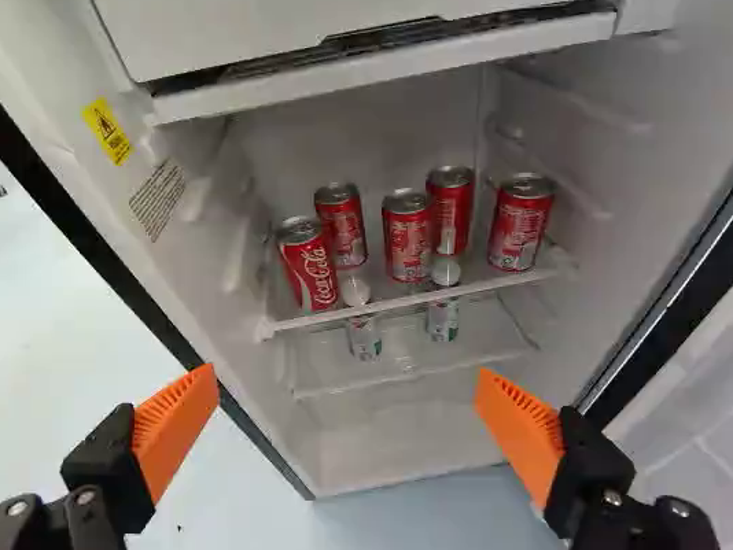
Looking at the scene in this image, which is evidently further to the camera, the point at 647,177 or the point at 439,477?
the point at 439,477

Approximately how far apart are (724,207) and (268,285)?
456 mm

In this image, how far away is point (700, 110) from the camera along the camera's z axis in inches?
9.79

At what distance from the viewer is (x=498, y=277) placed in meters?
0.422

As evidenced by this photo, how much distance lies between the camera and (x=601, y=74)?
0.327m

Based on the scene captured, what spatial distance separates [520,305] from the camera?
0.542m

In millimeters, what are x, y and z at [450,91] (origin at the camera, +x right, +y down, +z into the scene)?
(124, -270, 511)

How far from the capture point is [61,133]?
159mm

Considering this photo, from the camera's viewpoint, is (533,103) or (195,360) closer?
(195,360)

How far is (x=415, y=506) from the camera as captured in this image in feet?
1.777

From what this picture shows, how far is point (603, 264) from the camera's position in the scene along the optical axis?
0.366 meters

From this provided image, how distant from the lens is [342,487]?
56.3 cm

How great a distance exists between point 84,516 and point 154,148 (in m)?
0.238

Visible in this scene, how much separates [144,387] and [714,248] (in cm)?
101.7

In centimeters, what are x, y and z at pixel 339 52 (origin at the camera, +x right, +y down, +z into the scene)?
(-1.9, -15.5, 24.0)

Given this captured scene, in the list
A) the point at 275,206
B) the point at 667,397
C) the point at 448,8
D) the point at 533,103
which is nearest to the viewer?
the point at 448,8

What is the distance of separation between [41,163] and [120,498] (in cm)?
16.8

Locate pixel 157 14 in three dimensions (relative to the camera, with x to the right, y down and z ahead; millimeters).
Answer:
(-123, -153, 195)

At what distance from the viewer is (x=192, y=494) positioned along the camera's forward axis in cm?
57.6

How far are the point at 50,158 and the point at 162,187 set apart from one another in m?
0.085

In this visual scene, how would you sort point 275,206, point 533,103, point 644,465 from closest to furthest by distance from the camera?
point 644,465 < point 533,103 < point 275,206

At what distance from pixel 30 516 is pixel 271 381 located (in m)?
0.330

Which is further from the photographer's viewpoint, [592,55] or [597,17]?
[592,55]
